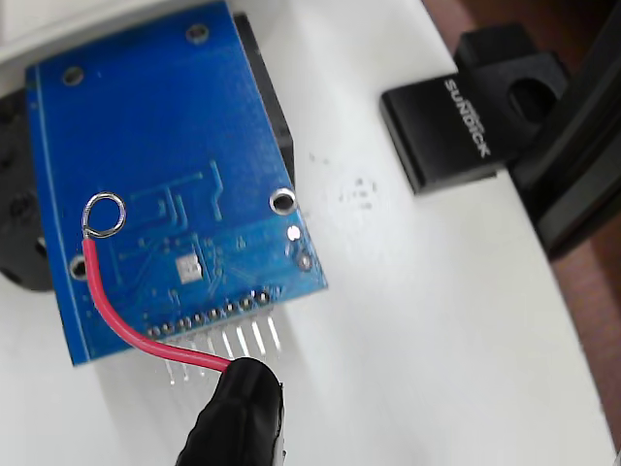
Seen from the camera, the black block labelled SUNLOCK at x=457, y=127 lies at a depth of twenty-nine centimetres.
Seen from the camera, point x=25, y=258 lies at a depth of twenty-three centimetres.
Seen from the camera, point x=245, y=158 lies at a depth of twenty-two centimetres.
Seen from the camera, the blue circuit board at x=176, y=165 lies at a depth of twenty-two centimetres.
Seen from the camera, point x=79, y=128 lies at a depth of twenty-two centimetres.
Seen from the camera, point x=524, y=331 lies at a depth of twenty-eight centimetres.
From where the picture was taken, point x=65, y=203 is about twenty-one centimetres away.
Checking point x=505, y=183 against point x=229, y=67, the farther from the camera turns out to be point x=505, y=183.
